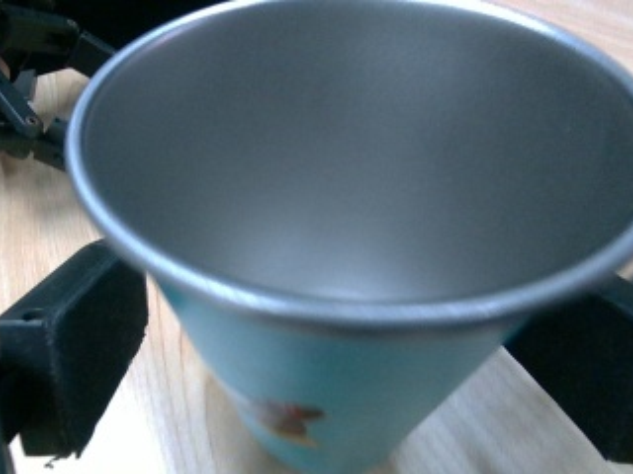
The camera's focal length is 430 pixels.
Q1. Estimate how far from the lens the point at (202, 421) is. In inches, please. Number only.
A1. 5.6

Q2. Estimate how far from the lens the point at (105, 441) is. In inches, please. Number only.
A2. 5.3

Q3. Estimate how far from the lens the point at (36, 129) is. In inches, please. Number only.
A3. 6.9

